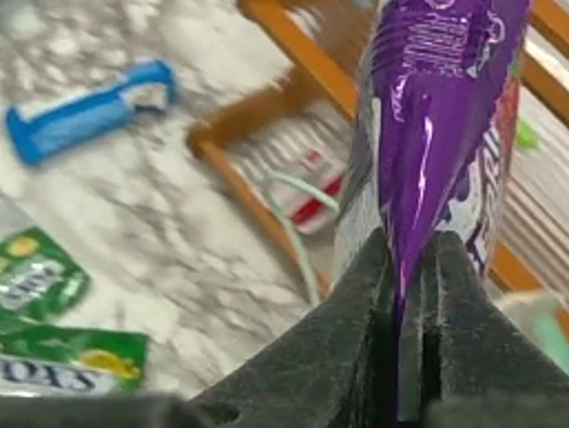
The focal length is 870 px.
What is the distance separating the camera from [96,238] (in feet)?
2.216

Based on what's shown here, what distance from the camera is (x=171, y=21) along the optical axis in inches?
31.37

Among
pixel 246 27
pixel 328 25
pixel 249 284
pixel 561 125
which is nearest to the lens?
pixel 561 125

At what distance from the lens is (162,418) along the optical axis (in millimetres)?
36

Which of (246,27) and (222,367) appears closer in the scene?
(222,367)

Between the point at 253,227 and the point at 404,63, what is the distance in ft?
1.818

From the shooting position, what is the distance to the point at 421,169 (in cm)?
12.9

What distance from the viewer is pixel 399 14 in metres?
0.143

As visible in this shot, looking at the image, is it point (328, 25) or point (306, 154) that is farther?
point (306, 154)

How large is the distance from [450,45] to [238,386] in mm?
75

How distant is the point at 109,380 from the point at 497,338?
531 mm

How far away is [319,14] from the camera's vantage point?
0.609 meters

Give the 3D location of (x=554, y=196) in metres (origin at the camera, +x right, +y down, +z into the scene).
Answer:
(0.170, -0.010, 0.533)

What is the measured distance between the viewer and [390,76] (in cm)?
13.7

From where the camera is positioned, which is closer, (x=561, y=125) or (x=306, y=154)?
(x=561, y=125)

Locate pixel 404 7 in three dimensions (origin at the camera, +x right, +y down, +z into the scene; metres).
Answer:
(0.020, -0.034, 0.143)

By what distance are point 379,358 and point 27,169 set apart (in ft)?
2.123

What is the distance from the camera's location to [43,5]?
79.4cm

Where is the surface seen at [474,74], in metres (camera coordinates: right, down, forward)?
(0.031, -0.023, 0.138)

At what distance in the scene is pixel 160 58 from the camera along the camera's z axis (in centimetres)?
77.2

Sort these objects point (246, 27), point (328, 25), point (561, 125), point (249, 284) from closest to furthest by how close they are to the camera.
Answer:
point (561, 125) < point (328, 25) < point (249, 284) < point (246, 27)

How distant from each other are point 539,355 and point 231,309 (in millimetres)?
569

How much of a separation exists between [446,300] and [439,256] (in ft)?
0.066
